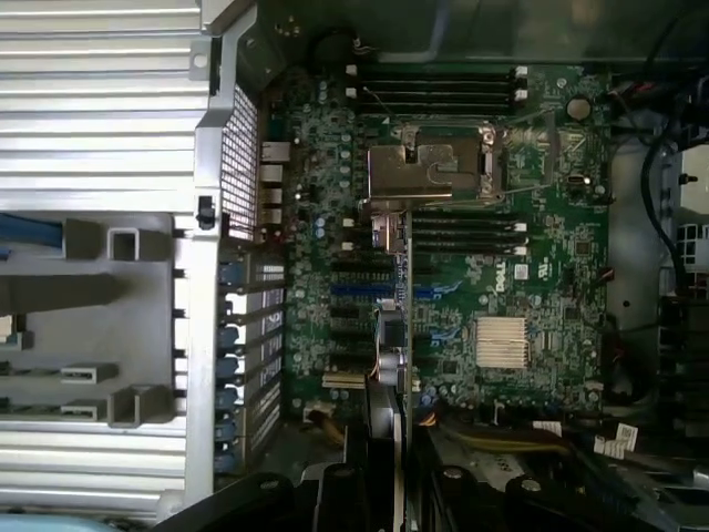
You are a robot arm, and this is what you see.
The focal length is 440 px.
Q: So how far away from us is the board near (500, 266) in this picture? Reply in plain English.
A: Around 15.1 in.
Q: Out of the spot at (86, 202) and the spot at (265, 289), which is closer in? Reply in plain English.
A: The spot at (265, 289) is closest.
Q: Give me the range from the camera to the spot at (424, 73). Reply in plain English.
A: I'd say 15.2 in.
